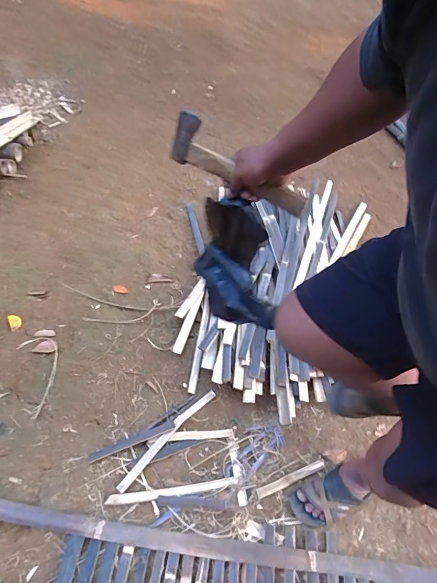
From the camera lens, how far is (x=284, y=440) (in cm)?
110.9

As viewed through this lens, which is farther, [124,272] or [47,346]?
[124,272]

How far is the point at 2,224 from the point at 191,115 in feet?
4.314

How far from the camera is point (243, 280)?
768mm

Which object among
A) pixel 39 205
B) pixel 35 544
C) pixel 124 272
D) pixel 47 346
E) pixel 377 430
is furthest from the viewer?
pixel 39 205

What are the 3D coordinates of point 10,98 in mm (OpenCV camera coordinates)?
(-1275, -1185, 2329)

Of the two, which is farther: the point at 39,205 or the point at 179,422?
the point at 39,205

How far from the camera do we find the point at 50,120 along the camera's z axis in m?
2.183

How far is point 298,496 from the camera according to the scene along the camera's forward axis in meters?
1.031

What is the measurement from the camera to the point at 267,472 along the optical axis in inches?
41.82

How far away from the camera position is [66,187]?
1820 mm

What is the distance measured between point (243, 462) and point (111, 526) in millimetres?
374

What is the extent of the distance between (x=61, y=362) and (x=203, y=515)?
2.054 feet

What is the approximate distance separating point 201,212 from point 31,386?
0.963 meters

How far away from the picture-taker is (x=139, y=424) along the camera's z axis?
110.9 centimetres

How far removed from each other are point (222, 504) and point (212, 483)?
5.6 cm

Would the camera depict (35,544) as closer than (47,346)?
Yes

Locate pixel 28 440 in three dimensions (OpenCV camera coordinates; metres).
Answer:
(-0.536, 0.421, 1.071)

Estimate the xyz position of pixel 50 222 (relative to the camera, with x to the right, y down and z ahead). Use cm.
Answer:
(-74.1, -30.4, 167.5)

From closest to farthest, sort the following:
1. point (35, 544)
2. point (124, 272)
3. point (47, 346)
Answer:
point (35, 544)
point (47, 346)
point (124, 272)

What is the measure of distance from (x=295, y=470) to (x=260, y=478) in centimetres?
10.5

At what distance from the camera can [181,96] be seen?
247.1 centimetres

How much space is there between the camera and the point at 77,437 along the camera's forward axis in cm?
109.1
